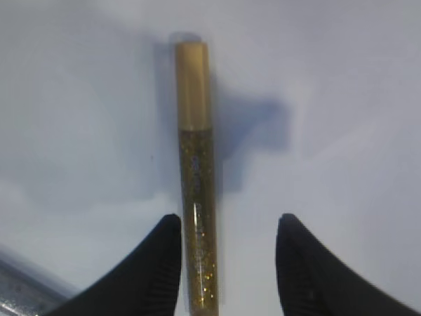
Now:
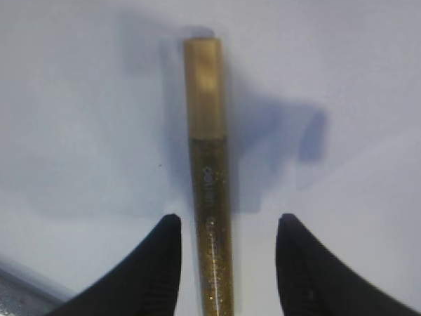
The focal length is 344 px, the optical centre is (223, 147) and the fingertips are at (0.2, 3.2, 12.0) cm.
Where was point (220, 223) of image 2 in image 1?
[205, 210]
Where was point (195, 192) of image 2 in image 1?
[183, 181]
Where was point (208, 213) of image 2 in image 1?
[194, 200]
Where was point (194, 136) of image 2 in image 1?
[183, 128]
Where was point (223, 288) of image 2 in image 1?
[208, 273]
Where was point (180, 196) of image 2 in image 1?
[169, 185]
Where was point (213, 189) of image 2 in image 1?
[200, 177]
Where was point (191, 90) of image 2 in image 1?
[181, 88]
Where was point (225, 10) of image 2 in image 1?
[210, 18]
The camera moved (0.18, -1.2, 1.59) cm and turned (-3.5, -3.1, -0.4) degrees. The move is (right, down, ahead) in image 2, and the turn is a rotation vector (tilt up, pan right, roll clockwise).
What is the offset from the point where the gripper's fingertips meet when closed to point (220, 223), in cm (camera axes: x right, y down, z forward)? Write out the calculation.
Match in image 1: (205, 210)
Lens distortion: small
Corrected for the turn = (205, 210) rotated by (3.5, 3.1, 0.4) degrees = (223, 188)
Shift in y = 188 − 223 = -35 px
Pixels from centre = 188 − 147 = 41 px
Depth = (focal length × move down − pixels from centre × move ahead) / shift = (344 × (-1.2) − 41 × 1.59) / (-35) = (-412.8 − 65.19) / (-35) = -477.99 / (-35) = 13.7 cm
Right of the camera = (x − centre x) × depth / focal length = (220 − 223) × 13.7 / 344 = -0.1 cm
Down from the camera = (y − centre y) × depth / focal length = (223 − 147) × 13.7 / 344 = 3.0 cm
From the fingertips = (right, down, depth) − fingertips = (-0.1, 3.0, 13.7) − (0.2, 3.2, 12.0) = (-0.3, -0.2, 1.7) cm
Would the fingertips close on that exact spot? no
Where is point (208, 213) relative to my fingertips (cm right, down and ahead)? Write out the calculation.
Match in image 1: (194, 200)
Lens distortion: small
Corrected for the turn = (194, 200) rotated by (3.5, 3.1, 0.4) degrees = (213, 178)
Shift in y = 178 − 213 = -35 px
Pixels from centre = 178 − 147 = 31 px
Depth = (focal length × move down − pixels from centre × move ahead) / shift = (344 × (-1.2) − 31 × 1.59) / (-35) = (-412.8 − 49.29) / (-35) = -462.09 / (-35) = 13.2 cm
Right of the camera = (x − centre x) × depth / focal length = (208 − 223) × 13.2 / 344 = -0.6 cm
Down from the camera = (y − centre y) × depth / focal length = (213 − 147) × 13.2 / 344 = 2.5 cm
From the fingertips = (right, down, depth) − fingertips = (-0.6, 2.5, 13.2) − (0.2, 3.2, 12.0) = (-0.8, -0.7, 1.2) cm
Would the fingertips close on that exact spot? maybe
